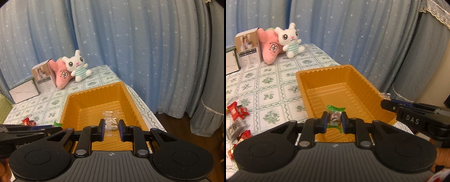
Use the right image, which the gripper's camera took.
Operator: The table @ [268, 78] is it farther from camera than the pink plush @ [270, 47]? Answer yes or no.
Robot: No.
Operator: Find the depth of the green-wrapped candy @ [335, 117]. Reply in plain English.
Robot: The depth of the green-wrapped candy @ [335, 117] is 133 mm.
Operator: I need to know which of the spot at [368, 59] and the spot at [305, 82] is farther from the camera. Reply in plain English.
Robot: Between the spot at [368, 59] and the spot at [305, 82], the greater distance from the camera belongs to the spot at [368, 59].
Operator: Compare the depth of the blue curtain @ [352, 28] and the white rabbit plush @ [291, 40]; which is closer to the camera? Reply in plain English.
Robot: When the blue curtain @ [352, 28] and the white rabbit plush @ [291, 40] are compared by distance to the camera, the closer is the white rabbit plush.
Operator: How far back from the spot at [371, 169] is the spot at [344, 70] along the optical axis? Reply in plain English.
Robot: The range offset of the spot at [344, 70] beyond the spot at [371, 169] is 349 mm.
